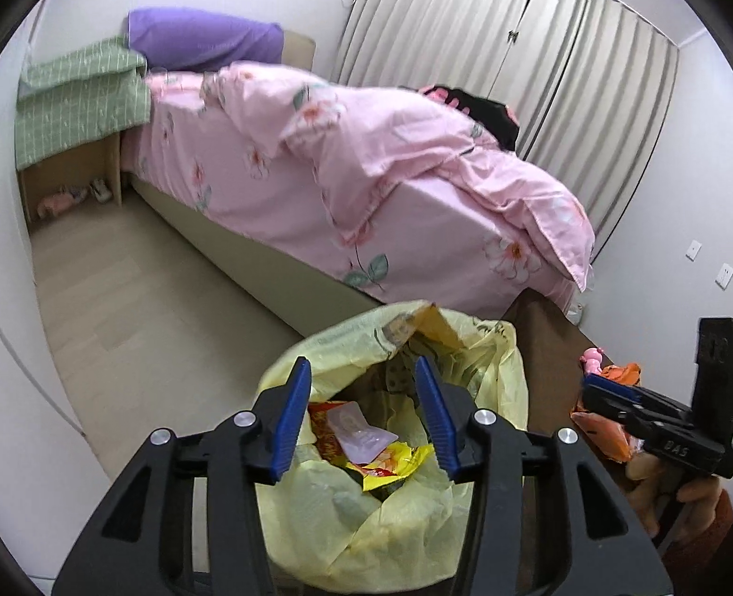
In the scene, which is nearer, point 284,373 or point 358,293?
point 284,373

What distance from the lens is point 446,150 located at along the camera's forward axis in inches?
19.92

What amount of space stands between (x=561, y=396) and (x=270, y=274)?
2.404 feet

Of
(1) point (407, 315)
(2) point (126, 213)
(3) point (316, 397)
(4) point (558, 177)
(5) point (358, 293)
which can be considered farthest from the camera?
(4) point (558, 177)

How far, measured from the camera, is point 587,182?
5.075 feet

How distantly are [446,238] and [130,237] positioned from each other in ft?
3.98

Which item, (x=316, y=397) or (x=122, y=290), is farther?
(x=122, y=290)

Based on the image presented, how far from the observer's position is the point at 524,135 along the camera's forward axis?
5.375 feet

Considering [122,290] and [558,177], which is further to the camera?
[558,177]

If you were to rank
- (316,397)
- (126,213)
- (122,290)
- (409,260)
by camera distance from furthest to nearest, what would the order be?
(126,213), (122,290), (409,260), (316,397)

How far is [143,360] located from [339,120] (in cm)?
76.6

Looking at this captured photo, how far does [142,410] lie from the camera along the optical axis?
522 mm

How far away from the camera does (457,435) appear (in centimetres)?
7.4

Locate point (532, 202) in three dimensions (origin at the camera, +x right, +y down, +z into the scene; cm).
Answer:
(28.2, -16.2, 41.6)

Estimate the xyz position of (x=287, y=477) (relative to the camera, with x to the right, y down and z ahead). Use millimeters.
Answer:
(-52, 121, 162)

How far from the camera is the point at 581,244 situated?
14.94 inches

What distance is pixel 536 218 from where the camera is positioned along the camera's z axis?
0.41 meters

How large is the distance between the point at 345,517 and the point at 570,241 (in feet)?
1.59

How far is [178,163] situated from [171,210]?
8.58 inches

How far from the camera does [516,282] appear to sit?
0.47 meters

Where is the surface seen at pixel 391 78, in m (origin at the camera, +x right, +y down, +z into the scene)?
(0.213, -1.801, 1.886)

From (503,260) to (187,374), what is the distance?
79.1cm

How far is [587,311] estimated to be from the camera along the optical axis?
5.005 feet
